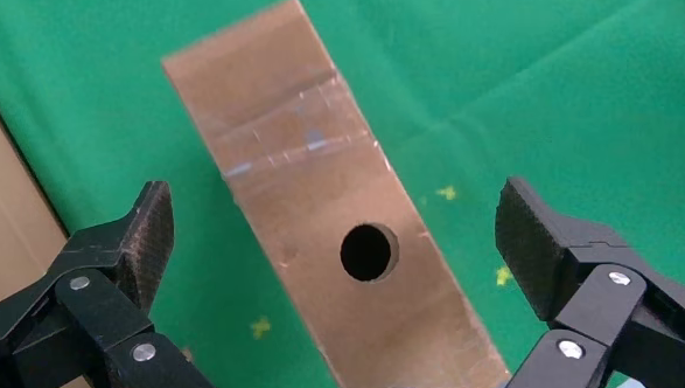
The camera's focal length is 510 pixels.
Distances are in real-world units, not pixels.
Between the spot at (589, 146) and the spot at (111, 306), the distance is 41.8 centimeters.
distance from the spot at (210, 191) to the spot at (215, 187) is roughly 0.4 centimeters
The distance between the lens and the spot at (589, 146) is 42.9 centimeters.
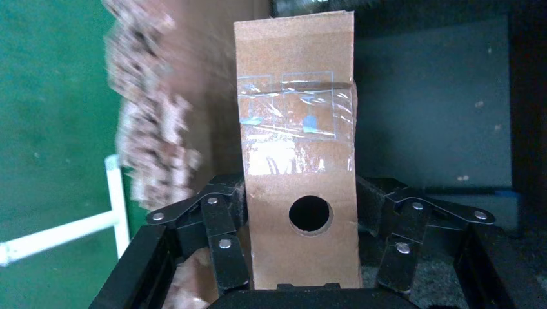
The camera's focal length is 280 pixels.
Between the cardboard box at (298, 161) and the spot at (338, 271), the distance is 5.7 centimeters.
distance from the spot at (327, 88) to the spot at (157, 103) is roughly 8.4 centimeters
The distance between the lens and the spot at (338, 271) is 13.6 centimeters.
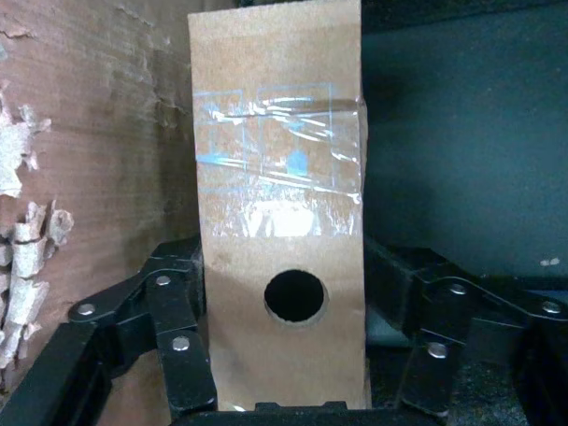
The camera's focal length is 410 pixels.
Between the spot at (529, 376) and the box at (278, 159), the distance is 9.1 centimeters.
distance from the spot at (390, 292) to the spot at (552, 267) is roughly 15.8 centimeters
The distance between the lens and the box at (278, 159) is 13.4 centimeters.
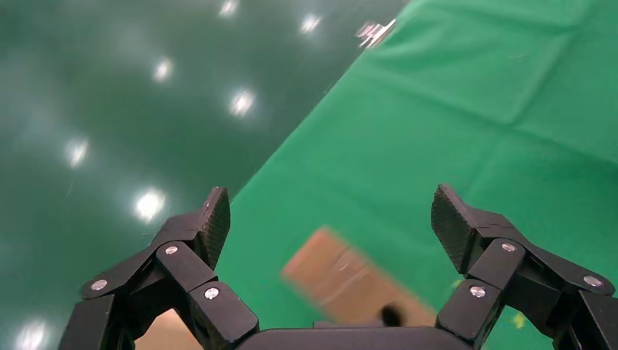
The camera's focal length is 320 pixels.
Between the spot at (87, 275) and the spot at (291, 251), the distance is 34.5 centimeters.
distance from the spot at (310, 302) to the spot at (526, 294) is roughly 37.1 centimeters
The distance between the lens and the spot at (526, 294) is 10.2 centimeters.
